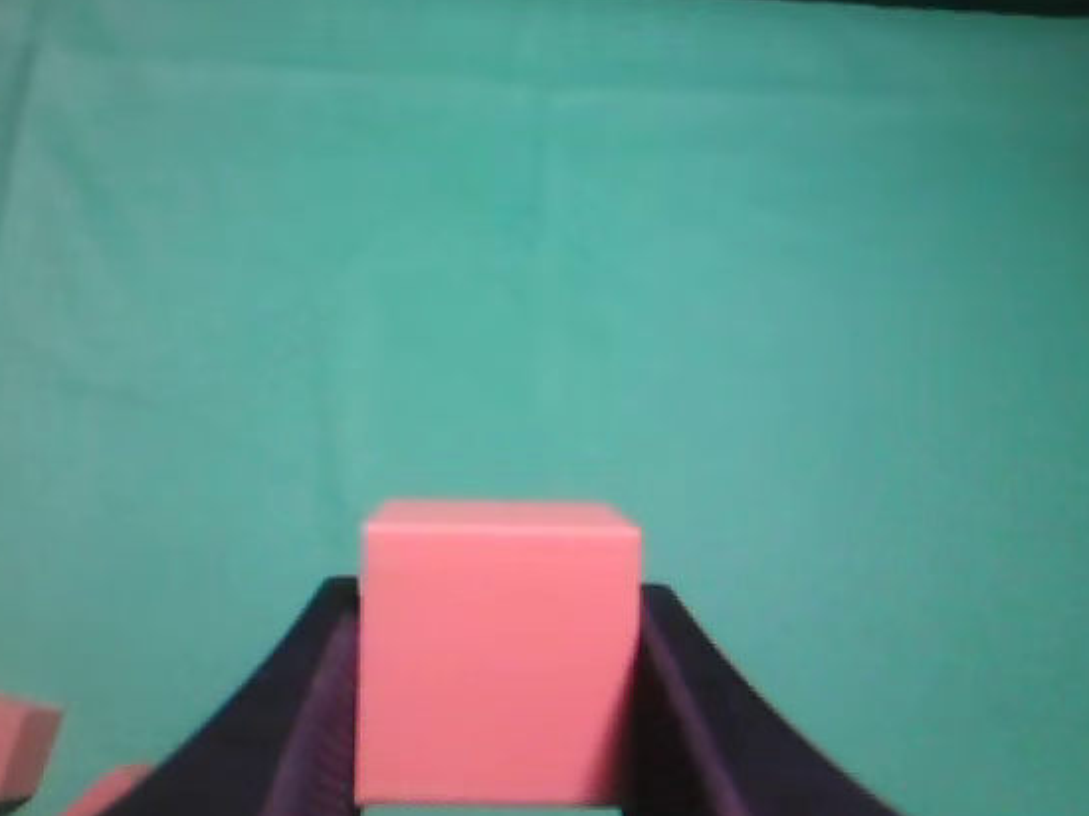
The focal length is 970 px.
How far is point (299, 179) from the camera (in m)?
0.425
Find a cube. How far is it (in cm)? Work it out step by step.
Position in the image: (501, 607)
Edges: (360, 651), (631, 658)
Size in pixels = √((631 - 360)² + (658 - 651)²) = 271 px
Actual size ≈ 3.0 cm
Distance = focal length · actual size / size in pixels = 970 · 3.0 / 271 = 10.7 cm
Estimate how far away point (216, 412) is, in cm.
39.3
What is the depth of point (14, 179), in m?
0.428
